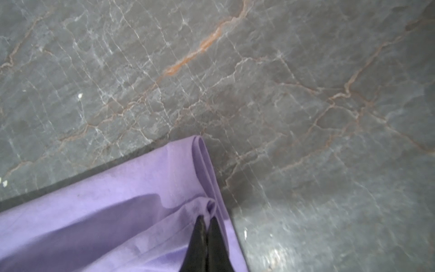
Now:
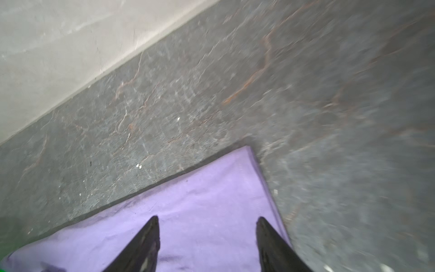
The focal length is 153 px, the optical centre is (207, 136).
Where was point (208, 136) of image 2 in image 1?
[136, 133]
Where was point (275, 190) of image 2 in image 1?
[244, 232]
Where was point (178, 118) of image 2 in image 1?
[79, 95]
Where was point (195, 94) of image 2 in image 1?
[113, 52]
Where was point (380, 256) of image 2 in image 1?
out of view
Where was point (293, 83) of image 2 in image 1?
[286, 52]
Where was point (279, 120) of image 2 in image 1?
[259, 115]
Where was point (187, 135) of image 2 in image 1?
[96, 129]
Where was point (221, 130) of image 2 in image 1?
[159, 124]
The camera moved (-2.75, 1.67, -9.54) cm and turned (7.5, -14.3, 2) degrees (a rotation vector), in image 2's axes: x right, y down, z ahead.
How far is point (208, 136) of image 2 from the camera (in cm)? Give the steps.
Same point in image 1: (136, 133)
Lens distortion: small
Without the rotation = (136, 133) rotated by (-7.5, 14.3, -2) degrees = (178, 154)
Disparity in x = 178 - 208 = -30 px
Pixels from centre = 178 - 207 = -29 px
Depth = (focal length · move right - pixels from centre · move ahead) / disparity = (153 · (-2.75) - (-29) · (-9.54)) / (-30) = (-420.75 - 276.66) / (-30) = -697.41 / (-30) = 23.2 cm
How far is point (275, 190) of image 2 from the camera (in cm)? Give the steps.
Same point in image 1: (244, 232)
Lens distortion: small, but non-square pixels can throw off triangulation
Estimated depth ≈ 19.1 cm
